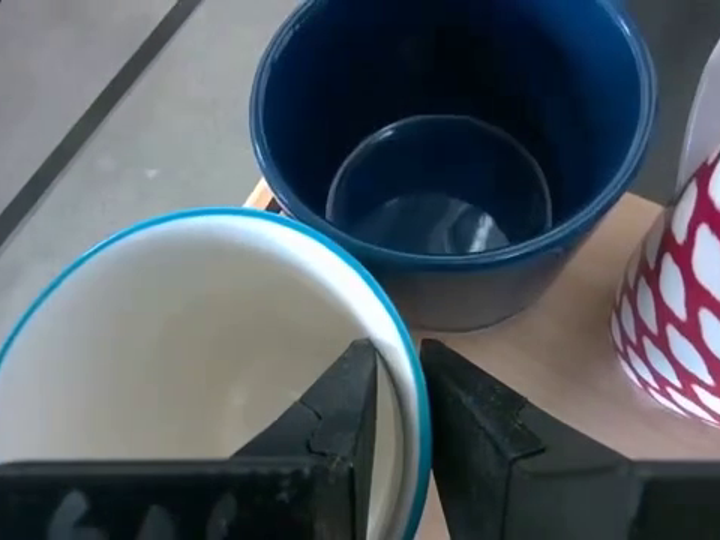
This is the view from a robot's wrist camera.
The distance from the camera to the mug located at 192,368 is 0.139 meters.
The photo places the spot at pixel 14,222 at a depth of 1.257 meters.
The mug located at 192,368 lies at a distance from the spot at pixel 41,170 of about 1.463 meters.
The photo places the spot at pixel 41,170 at a depth of 1.310 meters.
Of the spot at pixel 267,249 and the spot at pixel 47,282, the shallower in depth is the spot at pixel 267,249.
The direct distance between the spot at pixel 14,222 and the spot at pixel 192,300 works out to 1.427 meters.
From the look of it, the spot at pixel 387,225 is 0.198 meters from the camera.
